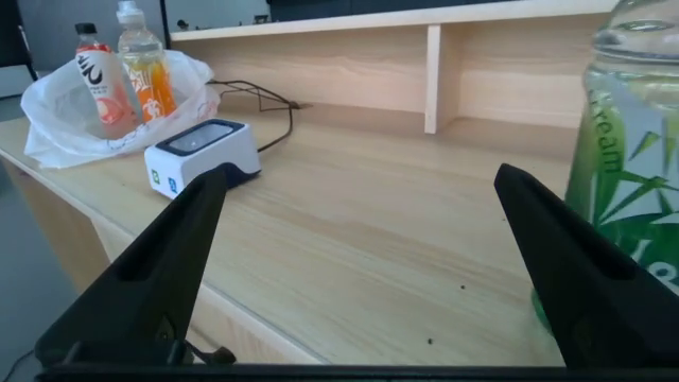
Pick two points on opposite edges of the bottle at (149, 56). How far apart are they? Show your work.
True span ~ 6.9 cm
Edges: (125, 65), (164, 51)
Apparent span = sqrt((164 - 125)**2 + (65 - 51)**2) = 41 px
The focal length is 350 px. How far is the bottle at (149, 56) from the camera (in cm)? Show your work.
Depth = focal length * true span / apparent span = 350 * 6.9 / 41 = 58.9 cm
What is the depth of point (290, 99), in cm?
85.0
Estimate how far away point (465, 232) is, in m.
0.289
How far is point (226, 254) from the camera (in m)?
0.307
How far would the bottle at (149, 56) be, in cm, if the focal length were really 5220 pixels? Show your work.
Depth = focal length * true span / apparent span = 5220 * 6.9 / 41 = 878.5 cm
